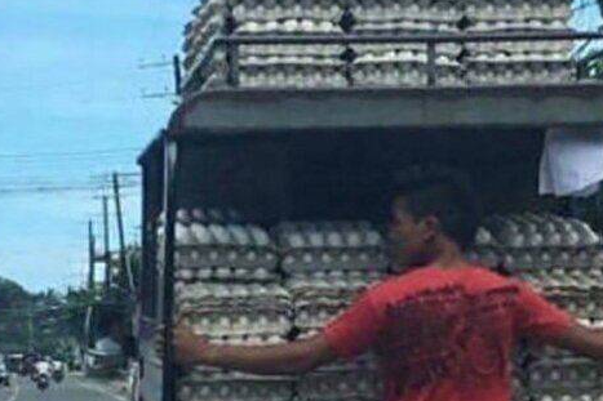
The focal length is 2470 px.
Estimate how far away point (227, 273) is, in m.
8.84
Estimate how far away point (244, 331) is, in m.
8.62
